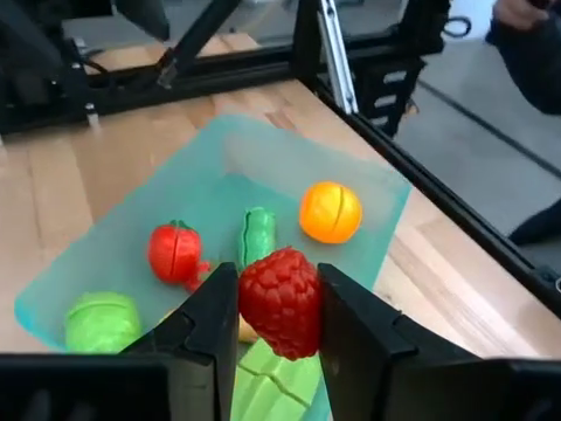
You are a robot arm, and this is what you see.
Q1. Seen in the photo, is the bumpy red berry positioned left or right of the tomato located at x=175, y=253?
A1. right

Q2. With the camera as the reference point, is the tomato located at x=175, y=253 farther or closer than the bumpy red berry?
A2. farther

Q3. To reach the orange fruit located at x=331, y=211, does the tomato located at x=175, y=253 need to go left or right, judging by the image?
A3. right

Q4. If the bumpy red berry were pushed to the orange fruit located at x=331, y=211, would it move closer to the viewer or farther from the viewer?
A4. farther

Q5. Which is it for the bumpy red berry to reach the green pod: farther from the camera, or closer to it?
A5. farther

